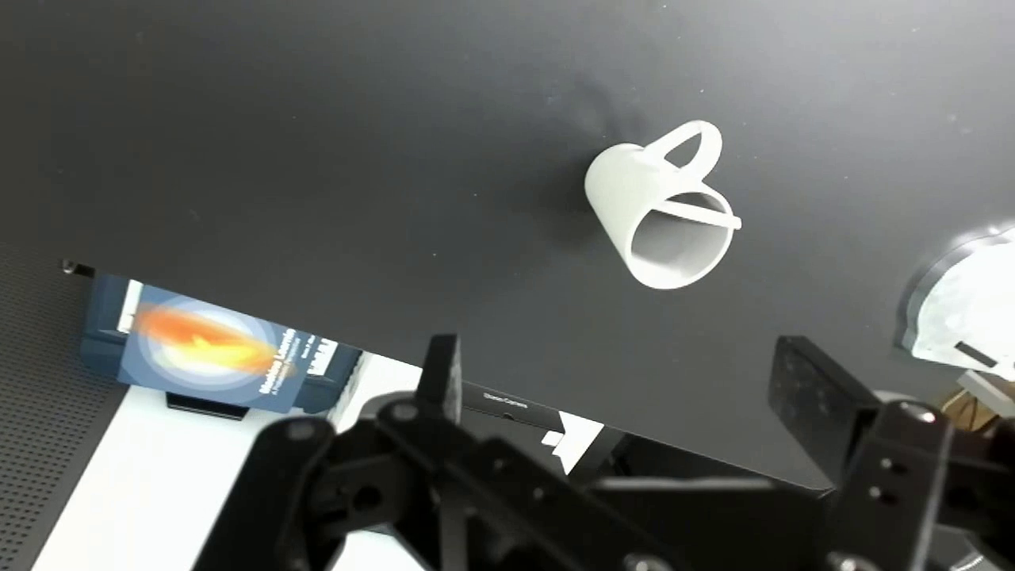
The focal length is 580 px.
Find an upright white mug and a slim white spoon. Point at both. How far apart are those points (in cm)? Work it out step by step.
Upright white mug: pixel (623, 191), depth ≈ 45.5 cm
Slim white spoon: pixel (697, 215), depth ≈ 44.8 cm
Difference across the image ≈ 5.9 cm
Depth difference = 45.5 - 44.8 = 0.7 cm
Straight-line distance = √(difference across the image² + depth difference²) = √(5.9² + 0.7²) = 5.9 cm
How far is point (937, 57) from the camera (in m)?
0.543
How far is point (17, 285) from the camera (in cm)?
85.9
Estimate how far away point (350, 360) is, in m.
0.935
